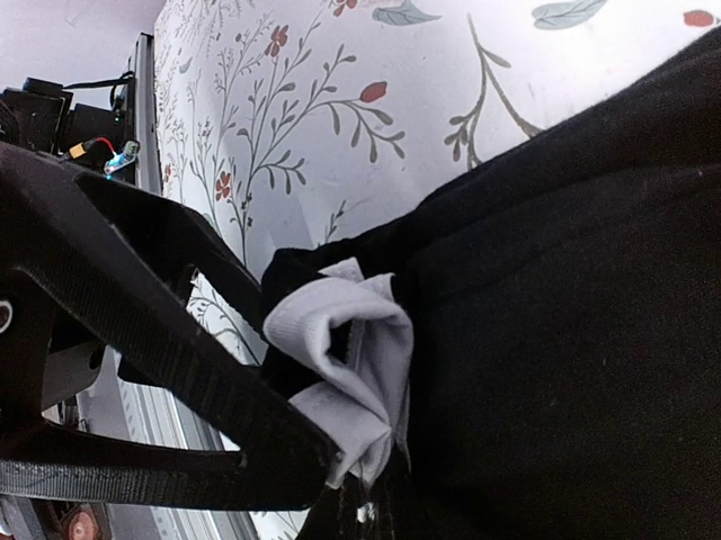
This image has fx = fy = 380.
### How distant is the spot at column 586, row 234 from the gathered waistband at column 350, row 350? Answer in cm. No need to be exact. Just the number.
6

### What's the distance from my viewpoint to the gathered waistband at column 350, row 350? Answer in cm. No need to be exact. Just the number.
8

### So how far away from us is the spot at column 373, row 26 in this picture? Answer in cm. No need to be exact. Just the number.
12

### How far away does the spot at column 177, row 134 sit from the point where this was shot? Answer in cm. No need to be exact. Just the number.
23

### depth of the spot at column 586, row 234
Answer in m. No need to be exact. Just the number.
0.07

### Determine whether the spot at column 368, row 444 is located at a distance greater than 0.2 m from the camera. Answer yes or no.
No.

